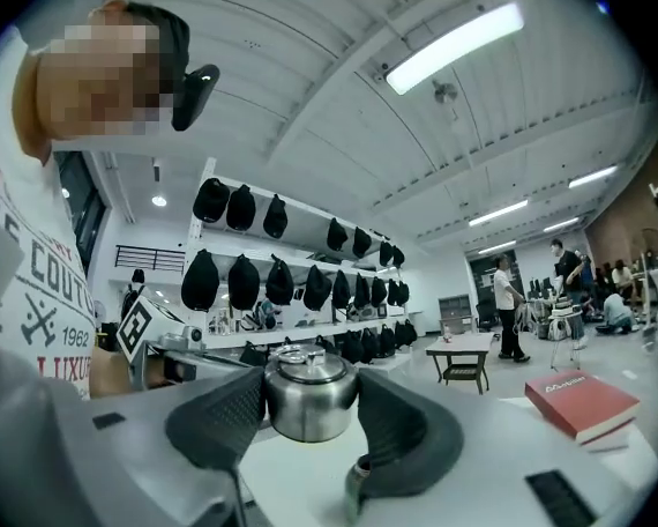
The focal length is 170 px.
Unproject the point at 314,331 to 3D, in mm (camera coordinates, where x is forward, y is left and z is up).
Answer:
(932, 79, -381)

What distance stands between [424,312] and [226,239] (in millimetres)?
4819

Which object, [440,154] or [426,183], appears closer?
[440,154]

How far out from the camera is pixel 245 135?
1.504 metres

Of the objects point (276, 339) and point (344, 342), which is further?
point (344, 342)

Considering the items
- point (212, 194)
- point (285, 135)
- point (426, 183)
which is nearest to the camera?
point (212, 194)

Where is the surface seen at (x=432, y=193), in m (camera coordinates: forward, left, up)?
(2.680, -1.737, 1.195)

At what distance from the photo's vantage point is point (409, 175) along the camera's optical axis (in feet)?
7.569

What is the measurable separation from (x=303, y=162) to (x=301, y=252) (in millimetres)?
1144

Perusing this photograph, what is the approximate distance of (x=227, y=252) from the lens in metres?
0.740

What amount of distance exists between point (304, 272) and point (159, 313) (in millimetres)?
1028

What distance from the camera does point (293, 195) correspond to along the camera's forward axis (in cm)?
251.9

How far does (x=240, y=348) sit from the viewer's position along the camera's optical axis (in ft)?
2.139

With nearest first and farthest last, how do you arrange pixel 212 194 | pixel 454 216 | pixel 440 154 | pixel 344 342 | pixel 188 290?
pixel 188 290 < pixel 212 194 < pixel 344 342 < pixel 440 154 < pixel 454 216

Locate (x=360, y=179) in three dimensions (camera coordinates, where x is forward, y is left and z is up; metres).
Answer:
(2.363, -0.453, 1.180)

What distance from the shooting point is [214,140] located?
1.444 metres

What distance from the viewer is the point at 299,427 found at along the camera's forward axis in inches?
2.63

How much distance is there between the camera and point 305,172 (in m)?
2.148

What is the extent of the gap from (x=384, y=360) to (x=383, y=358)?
3.3cm

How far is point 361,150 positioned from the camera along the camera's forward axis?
1917 millimetres

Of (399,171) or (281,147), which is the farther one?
(399,171)

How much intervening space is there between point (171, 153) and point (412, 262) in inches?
215.93

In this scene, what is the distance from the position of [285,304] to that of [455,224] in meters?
4.260
